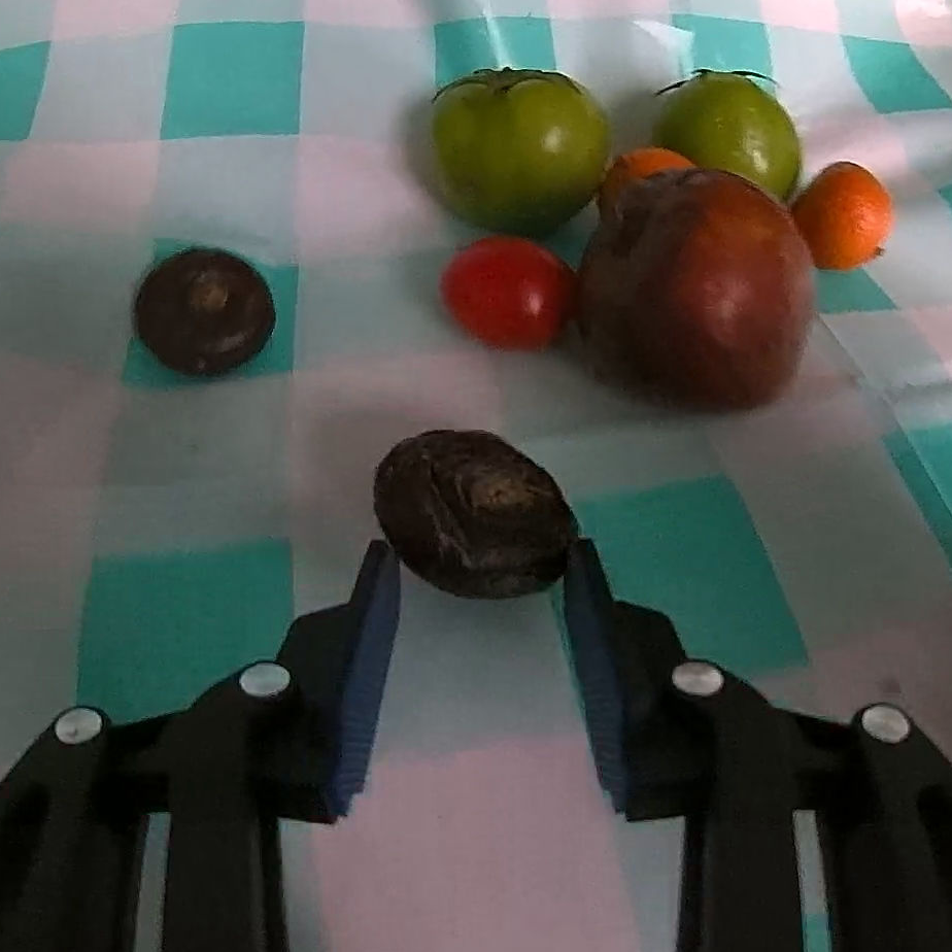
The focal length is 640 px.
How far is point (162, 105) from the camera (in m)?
0.209
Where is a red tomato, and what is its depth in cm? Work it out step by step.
Pixel: (506, 292)
Endpoints: (488, 347), (523, 239)
Size in the image = sqrt((523 - 488)^2 + (347 - 239)^2) = 114 px
Actual size: about 3.3 cm
Depth = focal length * actual size / size in the image = 640 * 3.3 / 114 = 18.5 cm
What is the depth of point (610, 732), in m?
0.077
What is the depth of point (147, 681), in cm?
12.0
